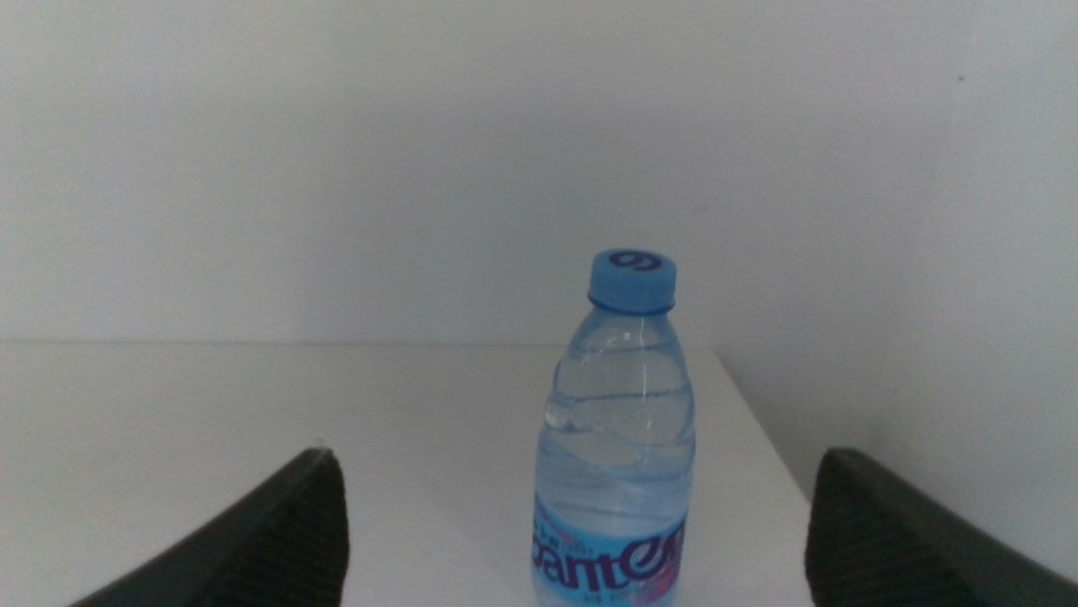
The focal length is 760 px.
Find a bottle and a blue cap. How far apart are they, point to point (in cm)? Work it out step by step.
Bottle: at (615, 452), depth ≈ 30.2 cm
Blue cap: at (634, 275), depth ≈ 27.9 cm
Difference in the image plane ≈ 6.9 cm
Depth difference = 30.2 - 27.9 = 2.3 cm
Straight-line distance = √(difference in the image plane² + depth difference²) = √(6.9² + 2.3²) = 7.3 cm
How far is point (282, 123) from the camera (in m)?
0.501
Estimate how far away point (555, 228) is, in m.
0.548
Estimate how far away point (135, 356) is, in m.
0.548
